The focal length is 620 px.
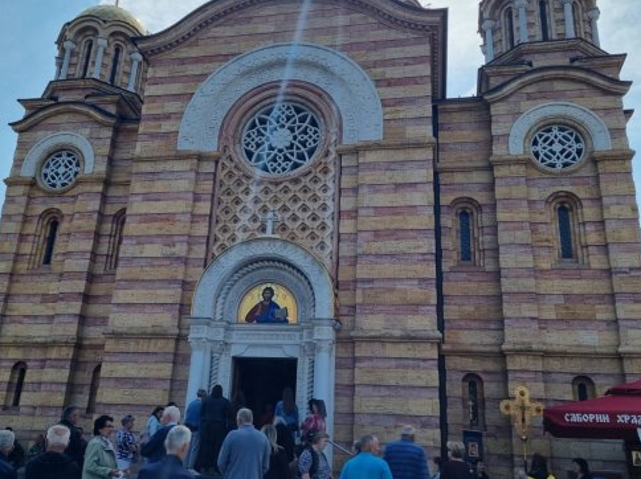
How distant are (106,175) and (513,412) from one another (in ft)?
39.5

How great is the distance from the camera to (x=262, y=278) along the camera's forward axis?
1440cm

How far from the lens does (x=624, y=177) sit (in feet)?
49.3

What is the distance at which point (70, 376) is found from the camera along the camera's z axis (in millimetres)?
15409

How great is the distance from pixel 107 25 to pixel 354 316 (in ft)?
46.0

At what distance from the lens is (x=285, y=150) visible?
622 inches

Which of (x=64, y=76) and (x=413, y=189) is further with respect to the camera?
(x=64, y=76)

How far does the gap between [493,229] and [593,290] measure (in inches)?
100

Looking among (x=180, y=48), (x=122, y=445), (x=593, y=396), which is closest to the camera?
(x=122, y=445)

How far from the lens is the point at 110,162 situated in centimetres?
1742

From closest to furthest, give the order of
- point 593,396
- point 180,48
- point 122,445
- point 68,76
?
point 122,445
point 593,396
point 180,48
point 68,76

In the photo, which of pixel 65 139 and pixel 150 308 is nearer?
pixel 150 308

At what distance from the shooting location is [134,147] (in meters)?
17.6

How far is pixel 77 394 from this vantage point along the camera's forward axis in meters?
15.5

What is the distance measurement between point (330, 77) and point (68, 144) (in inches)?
316

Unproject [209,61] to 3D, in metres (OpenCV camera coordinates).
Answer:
(-3.05, -4.91, 16.71)

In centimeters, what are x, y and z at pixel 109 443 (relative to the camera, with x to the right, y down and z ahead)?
(-229, 222, 664)

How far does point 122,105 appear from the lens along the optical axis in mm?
19101

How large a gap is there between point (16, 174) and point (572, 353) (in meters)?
15.6

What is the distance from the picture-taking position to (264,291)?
47.0 feet

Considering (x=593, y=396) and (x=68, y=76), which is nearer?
(x=593, y=396)

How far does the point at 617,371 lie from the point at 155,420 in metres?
9.65

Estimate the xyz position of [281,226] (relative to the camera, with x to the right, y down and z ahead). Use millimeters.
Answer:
(-960, -311, 15007)
